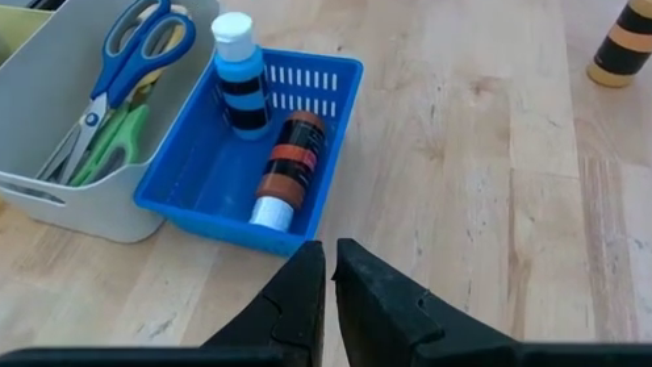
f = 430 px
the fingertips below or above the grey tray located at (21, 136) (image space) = below
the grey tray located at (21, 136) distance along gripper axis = 22 centimetres
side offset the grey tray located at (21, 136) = left: 21 centimetres
